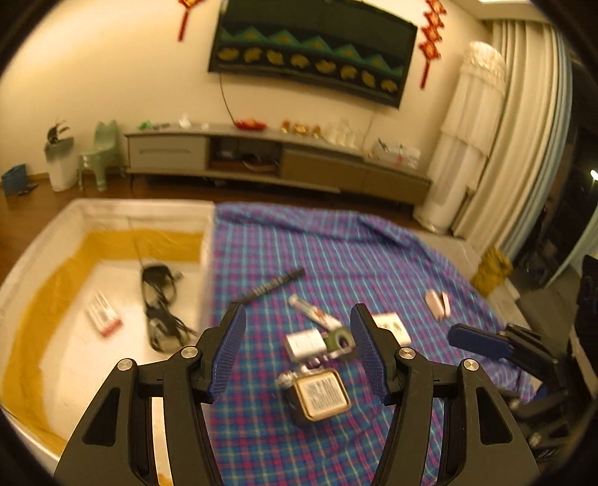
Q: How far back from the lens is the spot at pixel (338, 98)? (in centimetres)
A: 144.3 centimetres
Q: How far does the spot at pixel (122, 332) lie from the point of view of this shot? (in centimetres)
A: 22.1 centimetres
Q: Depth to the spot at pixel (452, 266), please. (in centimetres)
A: 46.6 centimetres
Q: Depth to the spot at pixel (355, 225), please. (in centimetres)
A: 49.0 centimetres
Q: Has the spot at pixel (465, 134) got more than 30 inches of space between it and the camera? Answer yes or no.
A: yes
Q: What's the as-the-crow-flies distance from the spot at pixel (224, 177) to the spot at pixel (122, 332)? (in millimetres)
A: 1528 millimetres
